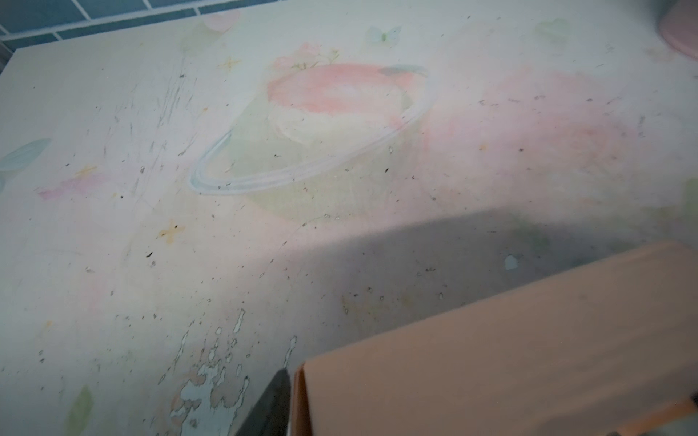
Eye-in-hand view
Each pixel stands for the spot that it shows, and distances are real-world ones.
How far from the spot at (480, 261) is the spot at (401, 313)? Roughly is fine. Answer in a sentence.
The actual distance between the spot at (401, 313) and the spot at (480, 261) is close to 3 inches.

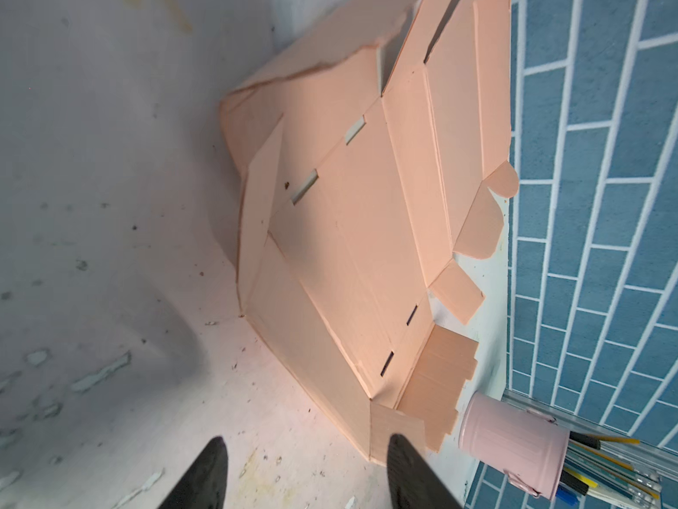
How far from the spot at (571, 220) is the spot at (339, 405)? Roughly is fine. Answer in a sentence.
The actual distance between the spot at (339, 405) and the spot at (571, 220) is close to 17 inches.

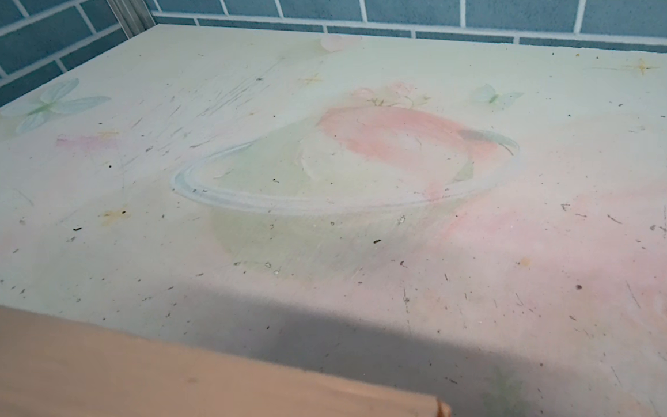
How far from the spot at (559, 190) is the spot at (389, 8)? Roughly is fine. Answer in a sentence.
The actual distance between the spot at (389, 8) and the spot at (559, 190) is close to 13 inches.

